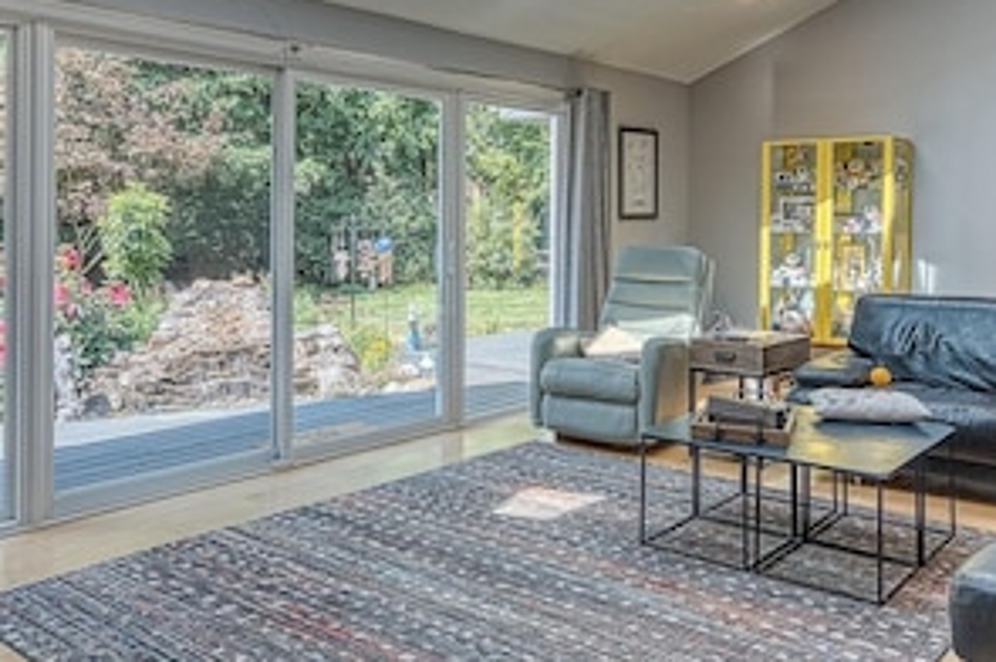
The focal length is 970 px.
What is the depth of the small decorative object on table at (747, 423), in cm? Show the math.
Edges: (694, 415), (788, 427)
Actual size ≈ 32.7 cm
Size in pixels = √((788 − 694)² + (427 − 415)²) = 95 px
Distance from the camera = focal length × actual size ÷ size in pixels = 970 × 32.7 ÷ 95 = 333.9 cm
